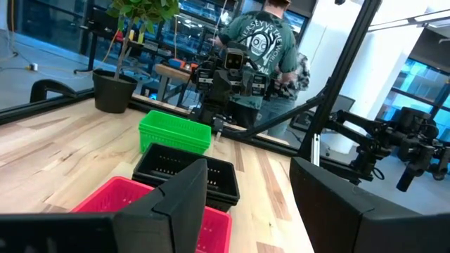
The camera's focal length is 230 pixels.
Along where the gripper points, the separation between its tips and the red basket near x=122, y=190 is 92 mm.
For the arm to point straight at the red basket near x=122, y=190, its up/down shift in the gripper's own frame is 78 mm down.
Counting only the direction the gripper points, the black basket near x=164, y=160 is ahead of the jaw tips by 277 mm.
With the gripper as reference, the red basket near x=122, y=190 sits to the left.
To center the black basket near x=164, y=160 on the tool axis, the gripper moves 125 mm to the left and 142 mm down.
